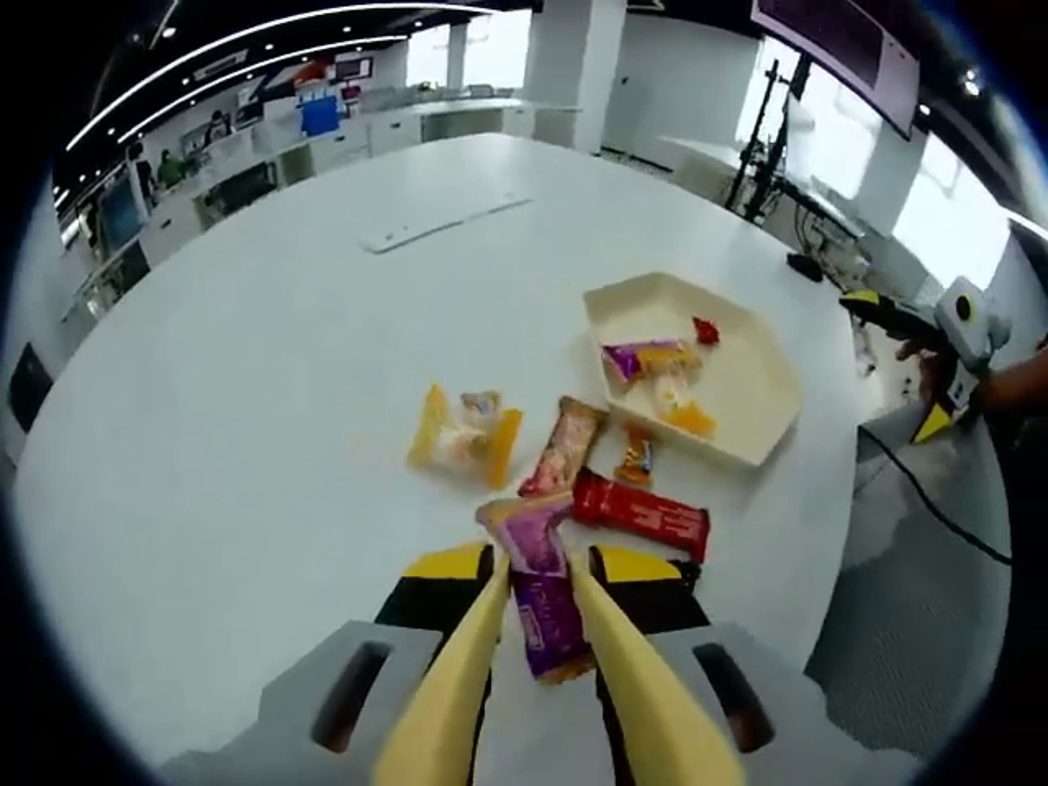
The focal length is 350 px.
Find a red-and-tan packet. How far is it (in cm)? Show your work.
Pixel: (562, 446)
Edge pixels: (546, 446), (583, 463)
Apparent size = sqrt((583 - 546)**2 + (463 - 446)**2) = 41 px
Real size ~ 2.6 cm
Distance from the camera = focal length * real size / apparent size = 350 * 2.6 / 41 = 22.2 cm
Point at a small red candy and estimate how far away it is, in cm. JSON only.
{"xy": [704, 331], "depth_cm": 29.4}
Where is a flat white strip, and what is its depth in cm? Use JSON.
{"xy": [444, 225], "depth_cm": 42.2}
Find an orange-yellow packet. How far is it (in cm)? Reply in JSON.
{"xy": [464, 433], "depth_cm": 19.1}
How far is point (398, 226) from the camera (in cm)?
41.5
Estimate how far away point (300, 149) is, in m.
1.378
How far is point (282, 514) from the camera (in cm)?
17.5
